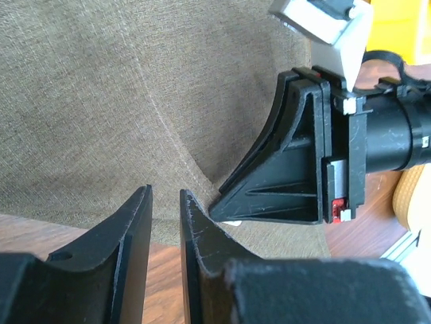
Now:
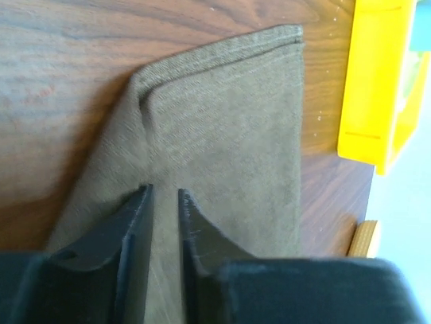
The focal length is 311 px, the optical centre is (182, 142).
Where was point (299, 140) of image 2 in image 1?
hidden
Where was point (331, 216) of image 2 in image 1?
hidden
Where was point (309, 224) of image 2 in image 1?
hidden
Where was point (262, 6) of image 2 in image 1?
out of view
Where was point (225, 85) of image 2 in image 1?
out of view
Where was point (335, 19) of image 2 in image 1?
out of view
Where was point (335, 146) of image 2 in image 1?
hidden
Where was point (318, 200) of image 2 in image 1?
hidden
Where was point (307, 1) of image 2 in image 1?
out of view
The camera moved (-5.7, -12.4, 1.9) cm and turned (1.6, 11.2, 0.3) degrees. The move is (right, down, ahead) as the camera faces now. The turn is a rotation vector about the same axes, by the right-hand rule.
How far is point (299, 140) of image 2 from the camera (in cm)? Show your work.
In image 1: hidden, so can't triangulate
Depth by eye ≈ 31.2 cm
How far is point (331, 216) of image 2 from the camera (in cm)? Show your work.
In image 1: hidden, so can't triangulate
Depth by eye ≈ 46.9 cm
